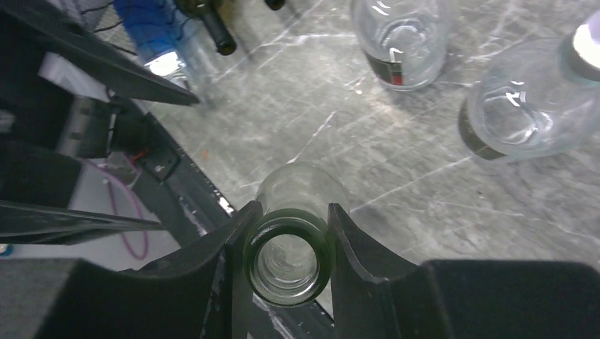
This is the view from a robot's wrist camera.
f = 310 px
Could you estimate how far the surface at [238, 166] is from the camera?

Its depth is about 48.6 centimetres.

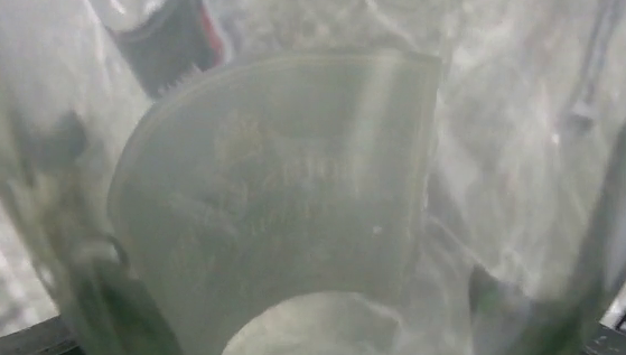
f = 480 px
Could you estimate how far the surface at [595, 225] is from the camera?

Its depth is about 28.0 centimetres.

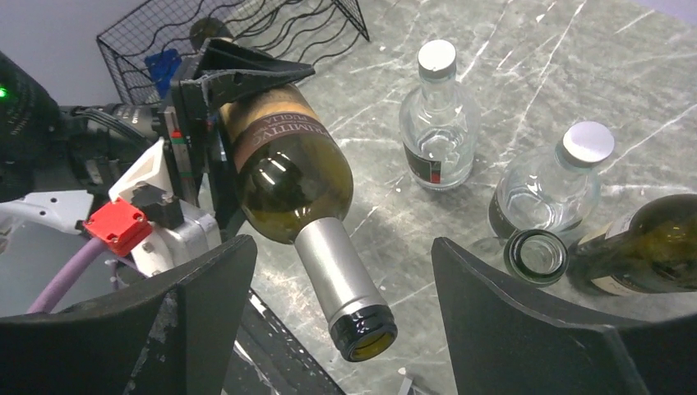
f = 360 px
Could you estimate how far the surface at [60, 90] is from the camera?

Its depth is about 62.5 centimetres.

